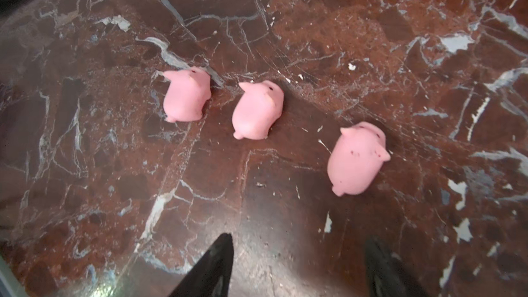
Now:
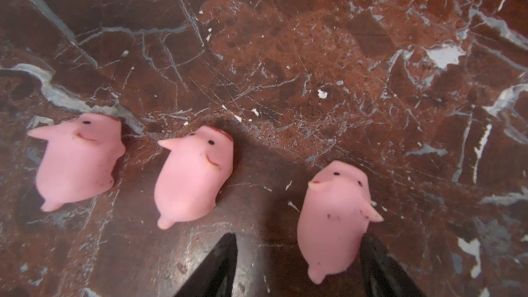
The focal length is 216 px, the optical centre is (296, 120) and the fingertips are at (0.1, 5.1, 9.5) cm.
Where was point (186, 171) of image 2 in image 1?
[254, 104]
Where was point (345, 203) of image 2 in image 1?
[365, 145]
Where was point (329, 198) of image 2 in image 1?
[354, 140]
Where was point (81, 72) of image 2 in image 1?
[186, 44]
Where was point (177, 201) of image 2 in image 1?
[246, 123]
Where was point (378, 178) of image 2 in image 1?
[388, 130]
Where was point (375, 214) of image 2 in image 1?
[386, 155]
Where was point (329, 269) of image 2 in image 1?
[347, 187]
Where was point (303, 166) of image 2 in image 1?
[332, 116]
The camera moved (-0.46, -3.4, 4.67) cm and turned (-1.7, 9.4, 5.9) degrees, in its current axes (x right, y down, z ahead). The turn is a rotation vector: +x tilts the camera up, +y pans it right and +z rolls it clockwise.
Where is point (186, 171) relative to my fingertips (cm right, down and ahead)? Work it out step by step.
Same point in image 1: (254, 104)
Lens distortion: small
With the camera's turn undone = (254, 104) rotated by (1.7, -9.4, -5.9) degrees = (214, 103)
Parallax in y = 103 - 171 = -68 px
Pixels from centre = 103 - 120 = -17 px
Depth = (focal length * move down - pixels from centre * move ahead) / parallax = (216 * (-3.4) - (-17) * 4.67) / (-68) = (-734.4 - (-79.39)) / (-68) = -655.01 / (-68) = 9.6 cm
Right of the camera ~ -4.9 cm
Down from the camera ~ 2.1 cm
Offset = (right, down, depth) - fingertips = (-4.9, 2.1, 9.6) - (0.1, 5.1, 9.5) = (-5.0, -3.0, 0.1) cm
Between the fingers? no
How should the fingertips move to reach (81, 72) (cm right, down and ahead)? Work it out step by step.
Same point in image 1: (186, 44)
Lens distortion: small
With the camera's turn undone = (186, 44) rotated by (1.7, -9.4, -5.9) degrees = (126, 43)
Parallax in x = 126 - 81 = 45 px
Pixels from centre = 126 - 296 = -170 px
Depth = (focal length * move right - pixels from centre * move ahead) / parallax = (216 * (-0.46) - (-170) * 4.67) / 45 = (-99.36 - (-793.9)) / 45 = 694.54 / 45 = 15.4 cm
Right of the camera ~ -15.4 cm
Down from the camera ~ -3.2 cm
Offset = (right, down, depth) - fingertips = (-15.4, -3.2, 15.4) - (0.1, 5.1, 9.5) = (-15.5, -8.3, 5.9) cm
Between the fingers? no
